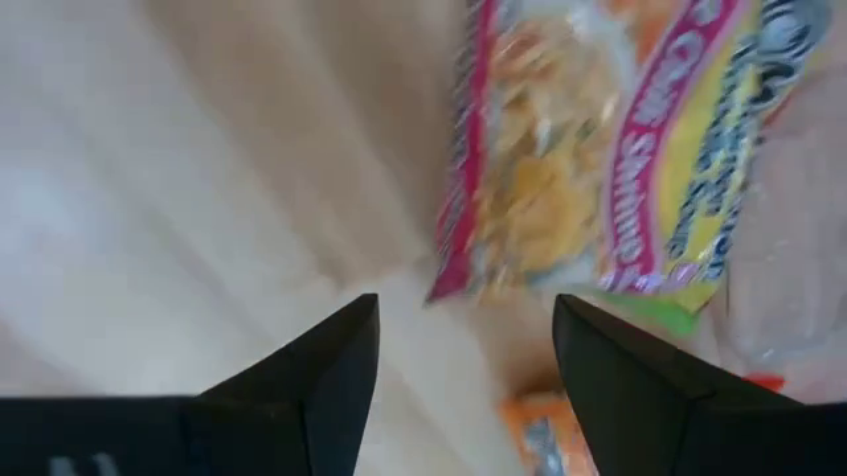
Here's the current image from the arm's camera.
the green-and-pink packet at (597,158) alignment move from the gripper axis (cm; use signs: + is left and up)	[-4.0, 3.4]
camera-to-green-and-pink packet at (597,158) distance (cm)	12.9
